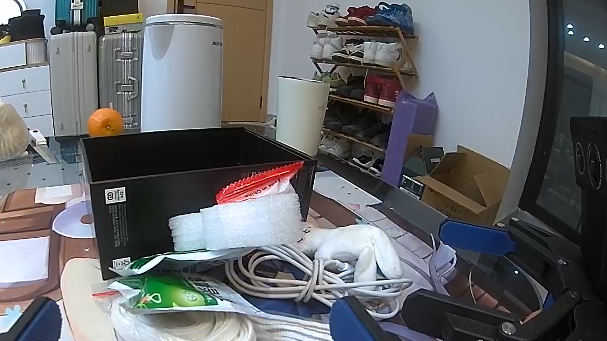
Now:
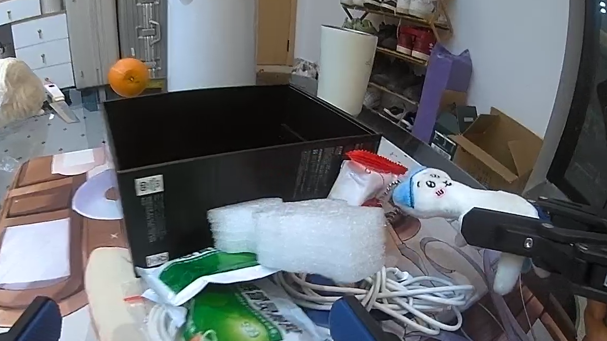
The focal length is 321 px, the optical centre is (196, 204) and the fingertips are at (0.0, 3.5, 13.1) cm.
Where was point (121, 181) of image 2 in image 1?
[93, 195]
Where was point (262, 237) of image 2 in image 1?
[208, 227]
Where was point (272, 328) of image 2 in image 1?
[209, 297]
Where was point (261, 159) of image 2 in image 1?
[212, 178]
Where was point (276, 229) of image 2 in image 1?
[217, 216]
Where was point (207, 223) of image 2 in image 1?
[169, 230]
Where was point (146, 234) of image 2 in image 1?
[112, 239]
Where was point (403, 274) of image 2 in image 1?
[341, 265]
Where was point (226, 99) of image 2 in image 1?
[186, 137]
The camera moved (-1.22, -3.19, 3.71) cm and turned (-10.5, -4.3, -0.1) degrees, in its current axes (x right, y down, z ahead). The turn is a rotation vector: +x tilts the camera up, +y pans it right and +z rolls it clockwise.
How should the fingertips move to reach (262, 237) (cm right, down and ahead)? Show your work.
Match in image 1: (208, 227)
Lens distortion: small
Without the rotation = (208, 227) rotated by (10.5, 4.3, 0.1) degrees = (232, 168)
Parallax in y = 168 − 237 = -69 px
Pixels from centre = 168 − 204 = -36 px
Depth = (focal length × move down − pixels from centre × move ahead) ÷ parallax = (321 × (-3.19) − (-36) × 3.71) ÷ (-69) = (-1023.99 − (-133.56)) ÷ (-69) = -890.43 ÷ (-69) = 12.9 cm
Right of the camera = (x − centre x) × depth ÷ focal length = (262 − 196) × 12.9 ÷ 321 = 2.7 cm
Down from the camera = (y − centre y) × depth ÷ focal length = (237 − 204) × 12.9 ÷ 321 = 1.3 cm
From the fingertips = (right, down, depth) − fingertips = (2.7, 1.3, 12.9) − (0.0, 3.5, 13.1) = (2.7, -2.2, -0.2) cm
Is that point where the fingertips would close? no
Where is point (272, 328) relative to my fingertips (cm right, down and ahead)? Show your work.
Match in image 1: (209, 297)
Lens distortion: small
Without the rotation = (209, 297) rotated by (10.5, 4.3, 0.1) degrees = (232, 236)
Parallax in y = 236 − 328 = -92 px
Pixels from centre = 236 − 204 = 32 px
Depth = (focal length × move down − pixels from centre × move ahead) ÷ parallax = (321 × (-3.19) − 32 × 3.71) ÷ (-92) = (-1023.99 − 118.72) ÷ (-92) = -1142.71 ÷ (-92) = 12.4 cm
Right of the camera ≈ 3.1 cm
Down from the camera ≈ 5.1 cm
From the fingertips = (right, down, depth) − fingertips = (3.1, 5.1, 12.4) − (0.0, 3.5, 13.1) = (3.1, 1.6, -0.7) cm
Is that point where the fingertips would close? maybe
